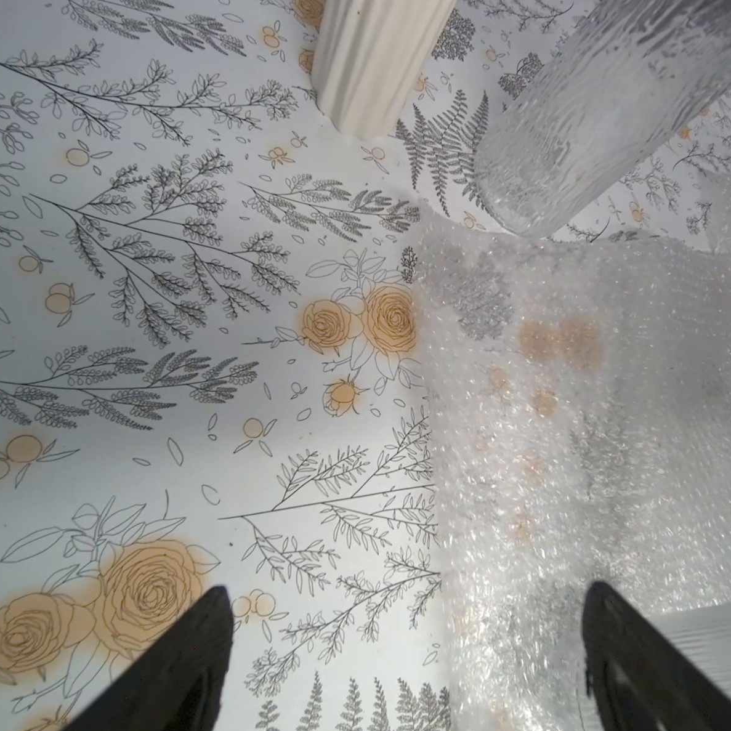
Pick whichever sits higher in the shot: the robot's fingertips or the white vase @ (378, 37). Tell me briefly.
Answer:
The white vase @ (378, 37) is higher in the shot.
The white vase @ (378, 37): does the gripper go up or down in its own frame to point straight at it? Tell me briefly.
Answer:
Shift up.
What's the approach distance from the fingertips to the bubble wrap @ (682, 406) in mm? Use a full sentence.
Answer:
Projected onto the approach axis, the distance from the fingertips to the bubble wrap @ (682, 406) comes to 217 mm.
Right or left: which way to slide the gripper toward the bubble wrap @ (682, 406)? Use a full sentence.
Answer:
From the hand's current position, the bubble wrap @ (682, 406) is to the right.
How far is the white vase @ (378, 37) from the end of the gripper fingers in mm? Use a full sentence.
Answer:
Distance from the claw tips to the white vase @ (378, 37) is estimated at 224 mm.
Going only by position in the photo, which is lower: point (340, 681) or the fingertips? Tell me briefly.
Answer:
In the photo, point (340, 681) appears lower than the fingertips.
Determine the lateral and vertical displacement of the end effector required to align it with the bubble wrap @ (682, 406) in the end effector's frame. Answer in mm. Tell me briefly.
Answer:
The gripper should go 221 mm right and 86 mm down.
